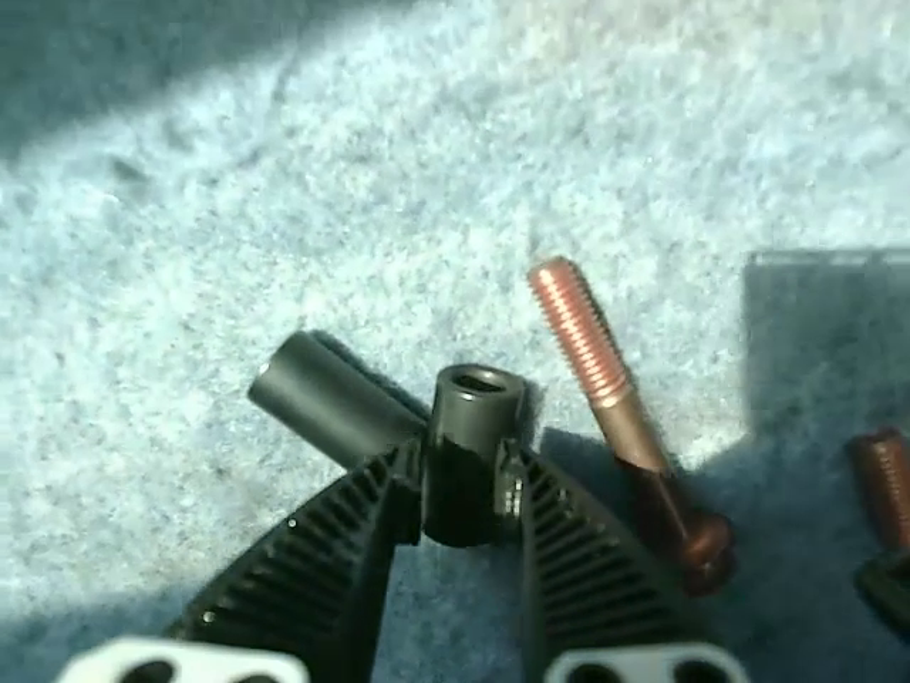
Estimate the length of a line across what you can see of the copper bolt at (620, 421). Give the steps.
Actual size ≈ 7.7 cm
Opposite edges: (530, 271), (719, 586)
Size in the image = sqrt((719 - 530)^2 + (586 - 271)^2) = 367 px
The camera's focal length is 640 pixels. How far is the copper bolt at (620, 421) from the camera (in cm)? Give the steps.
Depth = focal length * actual size / size in the image = 640 * 7.7 / 367 = 13.4 cm
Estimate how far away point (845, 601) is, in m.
0.146
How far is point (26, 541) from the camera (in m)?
0.167
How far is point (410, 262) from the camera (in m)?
0.133
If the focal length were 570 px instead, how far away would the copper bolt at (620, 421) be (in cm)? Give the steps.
Depth = focal length * actual size / size in the image = 570 * 7.7 / 367 = 12.0 cm
